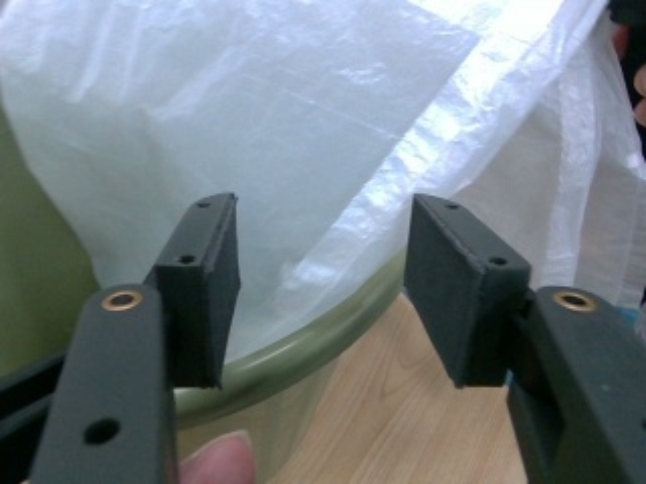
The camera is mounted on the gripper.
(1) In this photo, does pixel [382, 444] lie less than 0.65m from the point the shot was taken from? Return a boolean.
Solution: True
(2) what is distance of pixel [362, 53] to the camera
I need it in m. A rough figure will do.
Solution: Somewhere near 0.16m.
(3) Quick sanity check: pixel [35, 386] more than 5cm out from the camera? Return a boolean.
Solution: True
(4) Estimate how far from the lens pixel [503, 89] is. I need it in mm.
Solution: 142mm.
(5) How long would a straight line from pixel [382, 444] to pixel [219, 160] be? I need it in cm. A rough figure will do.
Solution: About 22cm, straight-line.
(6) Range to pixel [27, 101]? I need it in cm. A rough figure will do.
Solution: Approximately 18cm.
